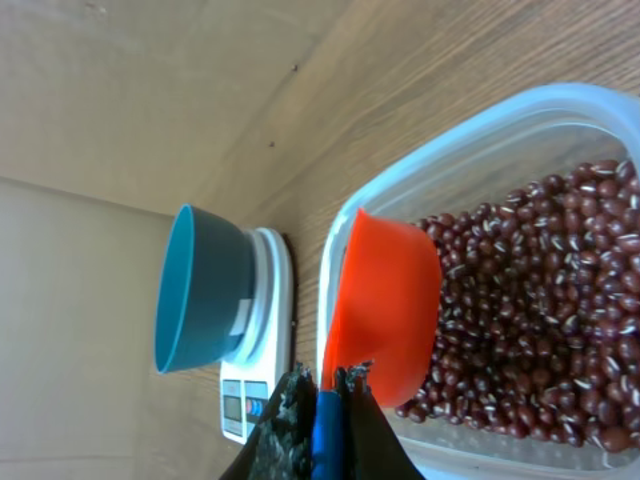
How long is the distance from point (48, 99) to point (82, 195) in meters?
0.443

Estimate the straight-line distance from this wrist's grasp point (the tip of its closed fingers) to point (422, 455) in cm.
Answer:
8.4

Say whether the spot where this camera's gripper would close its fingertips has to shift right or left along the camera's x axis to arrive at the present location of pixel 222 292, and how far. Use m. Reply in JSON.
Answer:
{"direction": "left", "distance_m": 0.088}

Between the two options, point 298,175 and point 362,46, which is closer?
point 362,46

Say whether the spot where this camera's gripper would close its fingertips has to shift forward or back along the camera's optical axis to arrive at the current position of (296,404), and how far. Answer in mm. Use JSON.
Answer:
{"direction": "back", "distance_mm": 20}

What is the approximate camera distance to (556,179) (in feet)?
0.501

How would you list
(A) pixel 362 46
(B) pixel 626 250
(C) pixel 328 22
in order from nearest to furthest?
(B) pixel 626 250 < (A) pixel 362 46 < (C) pixel 328 22

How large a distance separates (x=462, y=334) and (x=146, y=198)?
0.995 m

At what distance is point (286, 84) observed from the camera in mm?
563

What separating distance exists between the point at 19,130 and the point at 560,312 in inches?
34.53

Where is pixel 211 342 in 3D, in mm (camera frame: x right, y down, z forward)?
(-96, 90, 388)

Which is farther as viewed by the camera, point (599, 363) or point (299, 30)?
point (299, 30)

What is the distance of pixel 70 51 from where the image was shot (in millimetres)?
545

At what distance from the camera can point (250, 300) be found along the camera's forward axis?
40.2 cm

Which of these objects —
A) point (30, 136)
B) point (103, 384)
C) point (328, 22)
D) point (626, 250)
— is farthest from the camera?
point (103, 384)

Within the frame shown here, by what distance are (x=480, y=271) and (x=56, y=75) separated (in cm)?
63.8

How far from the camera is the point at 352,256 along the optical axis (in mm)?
124

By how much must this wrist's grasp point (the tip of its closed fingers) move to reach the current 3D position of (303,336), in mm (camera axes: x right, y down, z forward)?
(-18, 52, 295)

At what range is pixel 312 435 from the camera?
0.067m

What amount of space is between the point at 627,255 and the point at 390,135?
0.708ft

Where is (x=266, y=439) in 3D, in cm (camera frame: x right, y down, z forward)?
(-0.8, 2.9, 6.4)

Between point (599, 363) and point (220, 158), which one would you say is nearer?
point (599, 363)

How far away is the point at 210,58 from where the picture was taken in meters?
0.539

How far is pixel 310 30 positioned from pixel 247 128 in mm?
246

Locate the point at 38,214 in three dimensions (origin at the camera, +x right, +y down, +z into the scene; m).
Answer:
(-0.660, -0.061, 1.034)

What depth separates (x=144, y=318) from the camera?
1145 mm

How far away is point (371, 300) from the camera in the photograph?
120 mm
